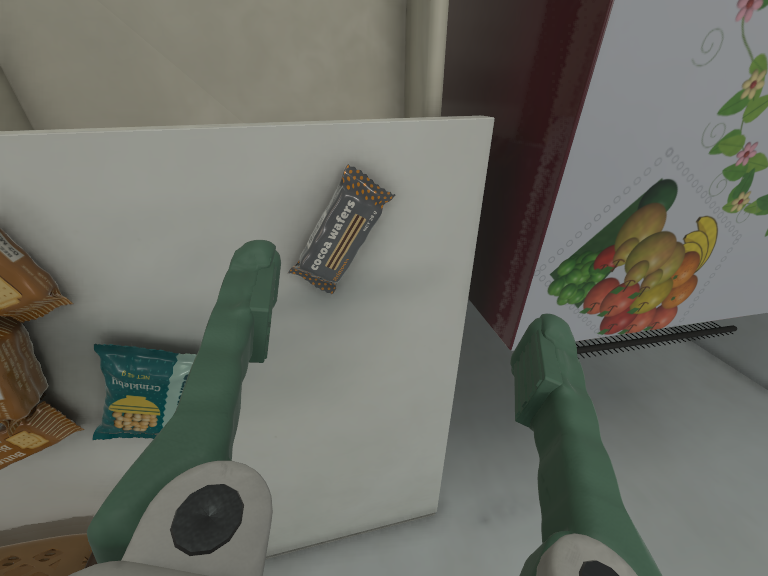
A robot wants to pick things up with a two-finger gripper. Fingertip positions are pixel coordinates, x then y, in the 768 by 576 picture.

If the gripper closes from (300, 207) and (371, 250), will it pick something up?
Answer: Yes

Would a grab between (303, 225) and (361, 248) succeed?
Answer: Yes

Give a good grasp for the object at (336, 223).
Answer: [[305, 215], [366, 247]]

